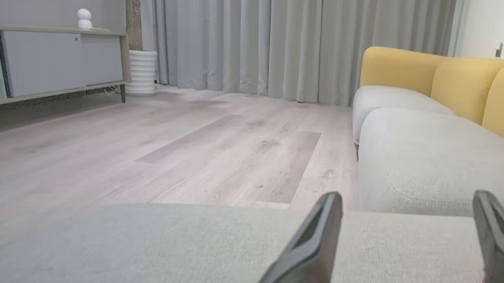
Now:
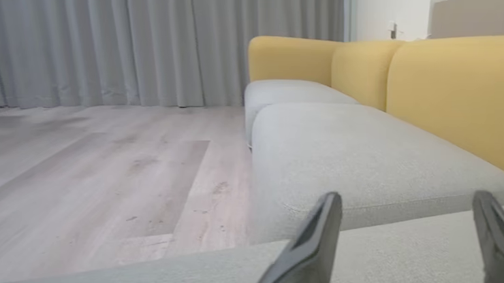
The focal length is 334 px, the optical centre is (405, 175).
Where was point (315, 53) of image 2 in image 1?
[420, 65]
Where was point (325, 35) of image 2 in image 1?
[431, 48]
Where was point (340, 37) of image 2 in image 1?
[445, 51]
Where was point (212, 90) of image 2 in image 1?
[326, 90]
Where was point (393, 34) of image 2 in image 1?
[498, 53]
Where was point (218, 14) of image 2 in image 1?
[341, 24]
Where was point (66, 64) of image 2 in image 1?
[217, 56]
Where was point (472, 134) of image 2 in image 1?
out of view
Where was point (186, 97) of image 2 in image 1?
[304, 94]
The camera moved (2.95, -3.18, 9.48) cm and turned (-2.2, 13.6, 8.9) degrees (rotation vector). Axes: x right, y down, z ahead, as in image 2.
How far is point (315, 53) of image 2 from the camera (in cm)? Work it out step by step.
In image 1: (420, 65)
Lens distortion: small
Without the rotation = (420, 65) rotated by (2.2, -13.6, -8.9) degrees = (321, 53)
Shift in x = 321 − 315 = 6 px, too small to triangulate
Estimated depth ≈ 252.2 cm
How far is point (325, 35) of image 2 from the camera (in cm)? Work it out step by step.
In image 1: (431, 48)
Lens distortion: small
Without the rotation = (431, 48) rotated by (2.2, -13.6, -8.9) degrees = (329, 34)
Shift in x = 329 − 325 = 4 px, too small to triangulate
Estimated depth ≈ 333.7 cm
